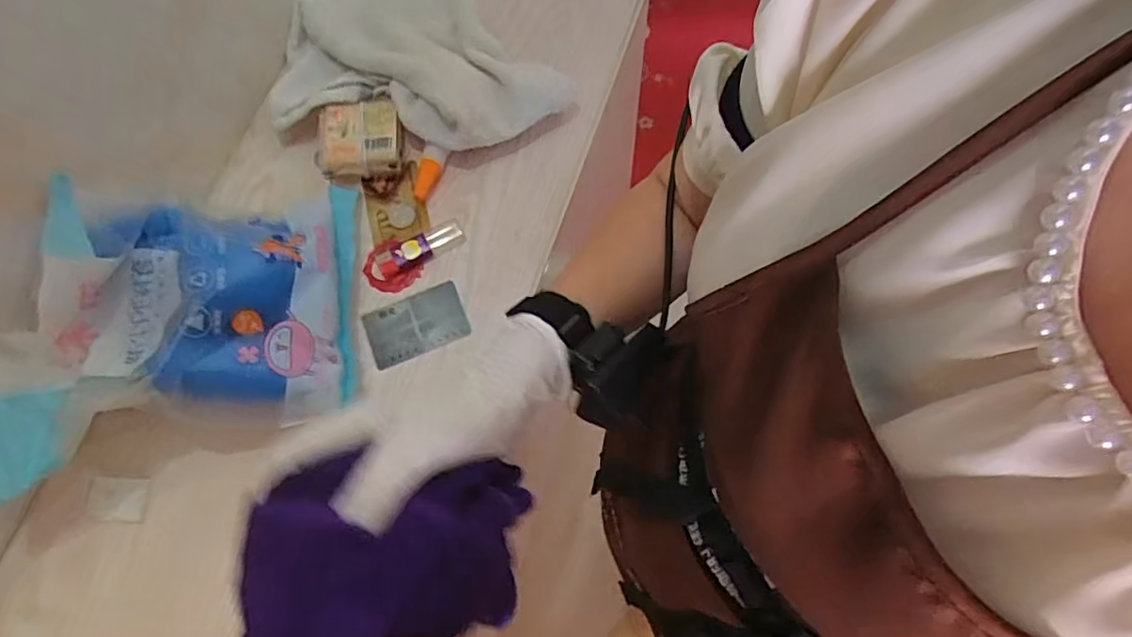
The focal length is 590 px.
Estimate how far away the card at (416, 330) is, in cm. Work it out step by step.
Edges: (369, 345), (463, 306)
Physical span ≈ 8.9 cm
Span in pixels = sqrt((463 - 369)^2 + (345 - 306)^2) = 102 px
Depth = focal length * physical span / span in pixels = 590 * 8.9 / 102 = 51.5 cm
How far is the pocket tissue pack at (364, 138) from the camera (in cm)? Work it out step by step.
Edges: (317, 138), (401, 138)
Physical span ≈ 7.9 cm
Span in pixels = 401 - 317 = 84 px
Depth = focal length * physical span / span in pixels = 590 * 7.9 / 84 = 55.5 cm
